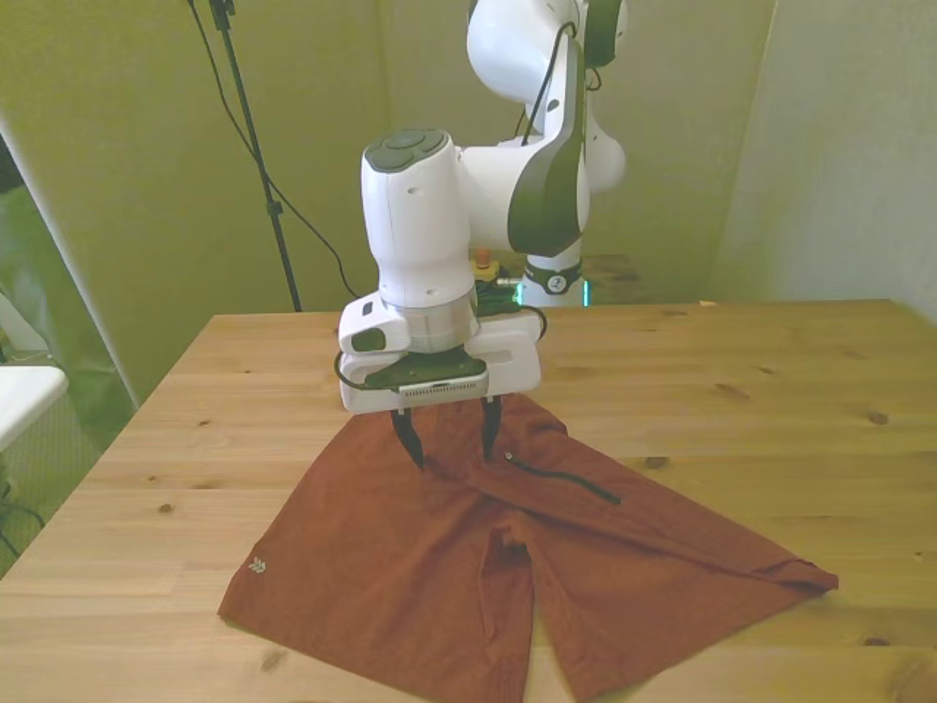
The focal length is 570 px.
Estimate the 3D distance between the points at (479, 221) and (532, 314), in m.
0.102
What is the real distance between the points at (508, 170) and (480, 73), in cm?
21.9
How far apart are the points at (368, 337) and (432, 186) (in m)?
0.150
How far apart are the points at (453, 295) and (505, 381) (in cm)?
12.3
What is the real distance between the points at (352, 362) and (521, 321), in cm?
16.7
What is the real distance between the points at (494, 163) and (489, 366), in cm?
19.0
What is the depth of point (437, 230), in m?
0.455
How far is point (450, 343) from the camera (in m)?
0.514
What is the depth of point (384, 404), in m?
0.583
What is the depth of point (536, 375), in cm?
57.1
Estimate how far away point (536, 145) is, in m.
0.514
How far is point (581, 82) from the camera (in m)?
0.560
